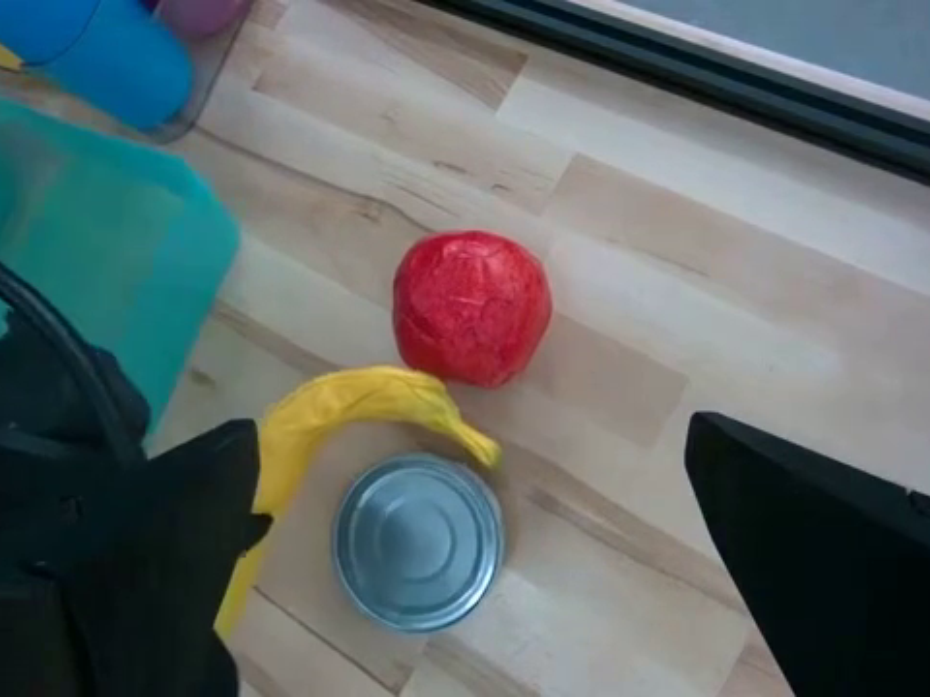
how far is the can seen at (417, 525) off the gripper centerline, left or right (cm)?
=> left by 1.5 cm
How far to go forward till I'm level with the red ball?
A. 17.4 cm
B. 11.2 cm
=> A
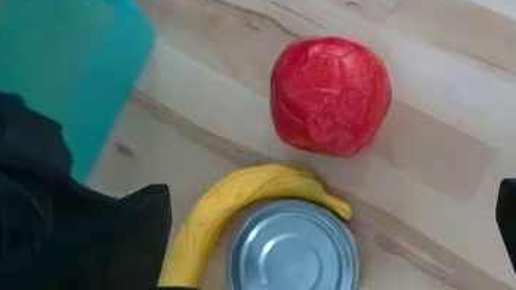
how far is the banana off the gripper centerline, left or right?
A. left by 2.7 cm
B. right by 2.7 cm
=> A
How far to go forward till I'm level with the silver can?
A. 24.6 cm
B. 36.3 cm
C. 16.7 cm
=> C
